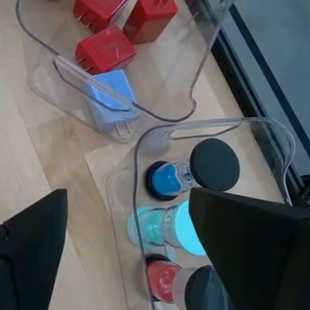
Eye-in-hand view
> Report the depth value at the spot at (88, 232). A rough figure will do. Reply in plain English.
It's roughly 285 mm from the lens.
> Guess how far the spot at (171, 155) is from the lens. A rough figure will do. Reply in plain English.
Close to 354 mm.
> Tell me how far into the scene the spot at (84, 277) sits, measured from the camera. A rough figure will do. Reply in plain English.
Roughly 272 mm.
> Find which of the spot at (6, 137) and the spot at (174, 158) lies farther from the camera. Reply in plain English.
It's the spot at (174, 158).
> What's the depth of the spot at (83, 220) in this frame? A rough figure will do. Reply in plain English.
It's 285 mm away.
